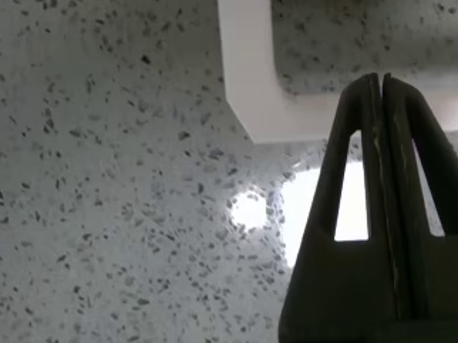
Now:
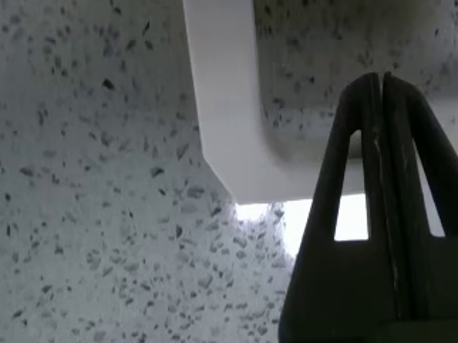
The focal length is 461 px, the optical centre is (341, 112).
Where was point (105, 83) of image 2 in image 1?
[144, 58]
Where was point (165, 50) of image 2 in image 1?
[194, 31]
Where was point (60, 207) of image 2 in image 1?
[101, 164]
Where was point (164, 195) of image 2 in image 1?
[189, 157]
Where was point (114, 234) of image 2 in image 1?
[145, 189]
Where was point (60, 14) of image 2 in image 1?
[109, 1]
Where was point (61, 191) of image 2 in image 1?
[103, 150]
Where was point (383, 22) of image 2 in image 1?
[376, 10]
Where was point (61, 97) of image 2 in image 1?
[107, 70]
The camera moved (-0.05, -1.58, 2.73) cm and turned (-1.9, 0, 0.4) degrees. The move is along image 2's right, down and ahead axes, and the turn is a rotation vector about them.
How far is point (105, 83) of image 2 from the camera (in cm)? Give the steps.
In image 1: (144, 58)
Lens distortion: small
Without the rotation = (144, 58) rotated by (1.9, 0, -0.4) degrees = (143, 44)
Disparity in y = 44 - 83 = -39 px
Pixels from centre = 44 - 112 = -68 px
Depth = (focal length * move down - pixels from centre * move ahead) / disparity = (461 * (-1.58) - (-68) * 2.73) / (-39) = (-728.38 - (-185.64)) / (-39) = -542.74 / (-39) = 13.9 cm
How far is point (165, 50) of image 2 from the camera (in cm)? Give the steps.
In image 1: (194, 31)
Lens distortion: small
Without the rotation = (194, 31) rotated by (1.9, 0, -0.4) degrees = (192, 16)
Disparity in y = 16 - 50 = -34 px
Pixels from centre = 16 - 112 = -96 px
Depth = (focal length * move down - pixels from centre * move ahead) / disparity = (461 * (-1.58) - (-96) * 2.73) / (-34) = (-728.38 - (-262.08)) / (-34) = -466.3 / (-34) = 13.7 cm
